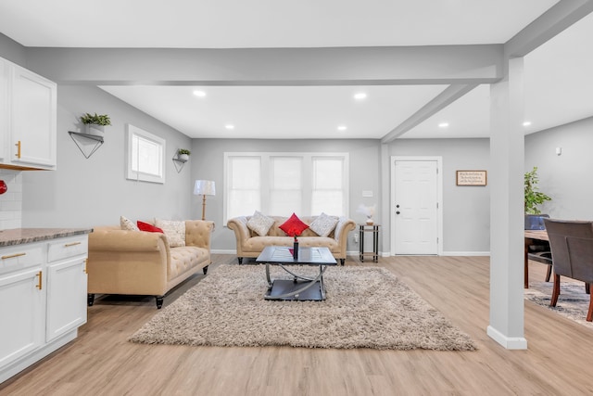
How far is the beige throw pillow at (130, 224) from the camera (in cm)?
340.6
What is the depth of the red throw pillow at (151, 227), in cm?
354.5
